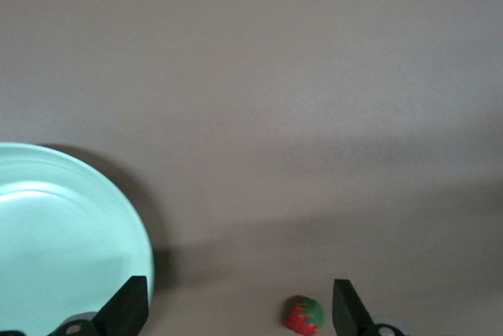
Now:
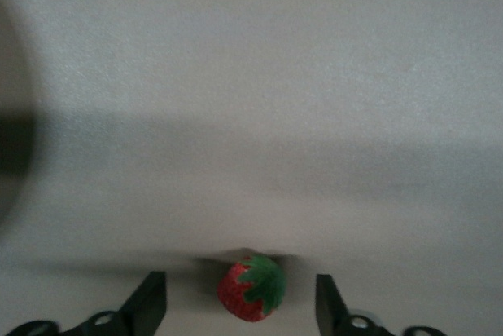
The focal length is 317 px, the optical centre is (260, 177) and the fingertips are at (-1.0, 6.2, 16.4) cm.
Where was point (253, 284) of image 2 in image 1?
[309, 315]
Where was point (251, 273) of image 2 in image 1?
[306, 310]
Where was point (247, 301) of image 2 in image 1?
[307, 325]
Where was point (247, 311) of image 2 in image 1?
[312, 331]
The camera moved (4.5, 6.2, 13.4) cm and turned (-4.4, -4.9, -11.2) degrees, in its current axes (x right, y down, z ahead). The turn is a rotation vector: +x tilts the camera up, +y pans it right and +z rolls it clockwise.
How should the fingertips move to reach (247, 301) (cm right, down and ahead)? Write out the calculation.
In image 1: (307, 325)
Lens distortion: small
With the camera's turn undone = (307, 325) rotated by (4.4, 4.9, 11.2) degrees = (306, 307)
Shift in x = 306 - 247 = 59 px
Pixels from centre = 306 - 260 = 46 px
Depth = (focal length * move right - pixels from centre * move ahead) / shift = (317 * 4.5 - 46 * 13.4) / 59 = (1426.5 - 616.4) / 59 = 810.1 / 59 = 13.7 cm
Right of the camera = (x - centre x) * depth / focal length = (247 - 260) * 13.7 / 317 = -0.6 cm
Down from the camera = (y - centre y) * depth / focal length = (301 - 177) * 13.7 / 317 = 5.4 cm
From the fingertips = (right, down, depth) - fingertips = (-0.6, 5.4, 13.7) - (-1.0, 6.2, 16.4) = (0.4, -0.8, -2.7) cm
Is that point where the fingertips would close? maybe
